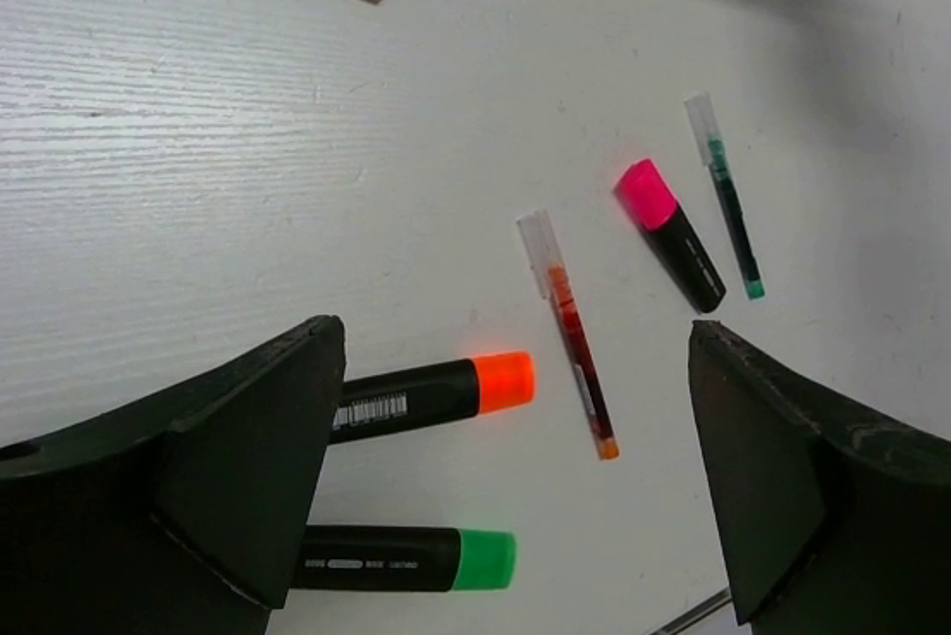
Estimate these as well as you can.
| width of the pink highlighter at pixel (644, 191) in scene (millimeters) | 25 |
| camera range to the pink highlighter at pixel (644, 191) (millimeters) | 381 |
| measured depth of the orange cap at pixel (506, 376) (millimeters) | 317 |
| the red pen at pixel (537, 233) depth estimate (millimeters) | 348 |
| distance camera to the orange highlighter at pixel (415, 398) (millimeters) | 290 |
